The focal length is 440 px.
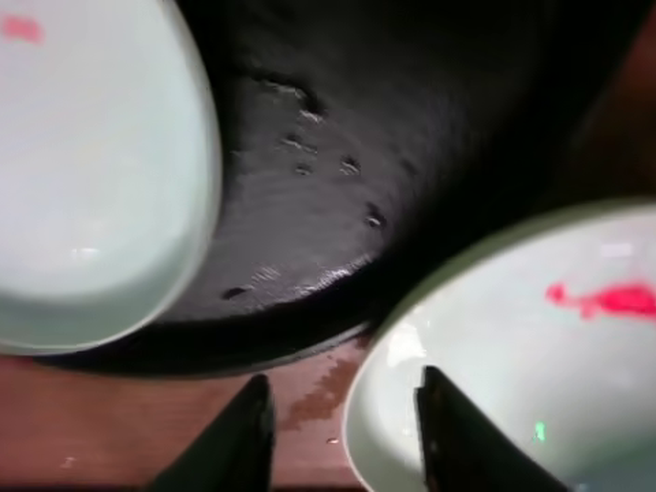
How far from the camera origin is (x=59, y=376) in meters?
0.229

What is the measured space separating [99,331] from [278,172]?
104 millimetres

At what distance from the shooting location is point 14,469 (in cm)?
27.0

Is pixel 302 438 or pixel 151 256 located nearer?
pixel 151 256

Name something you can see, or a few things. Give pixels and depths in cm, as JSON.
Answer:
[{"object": "table", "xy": [312, 435], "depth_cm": 23.0}]

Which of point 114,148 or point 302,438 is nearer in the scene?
point 114,148

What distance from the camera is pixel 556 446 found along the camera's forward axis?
0.215 m

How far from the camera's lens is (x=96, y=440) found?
250 mm

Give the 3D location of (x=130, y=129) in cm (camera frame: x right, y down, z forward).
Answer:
(-6.8, -4.1, 15.4)

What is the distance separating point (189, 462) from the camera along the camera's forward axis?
0.201ft

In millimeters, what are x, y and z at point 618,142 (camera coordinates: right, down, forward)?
(98, -35, 147)

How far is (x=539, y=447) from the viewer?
0.217 m

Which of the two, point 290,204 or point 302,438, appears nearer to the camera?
point 290,204

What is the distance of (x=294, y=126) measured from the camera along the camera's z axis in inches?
5.85

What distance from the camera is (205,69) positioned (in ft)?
0.466

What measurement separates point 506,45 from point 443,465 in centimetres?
11.8

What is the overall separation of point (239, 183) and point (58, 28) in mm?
74

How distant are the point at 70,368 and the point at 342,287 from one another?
130mm
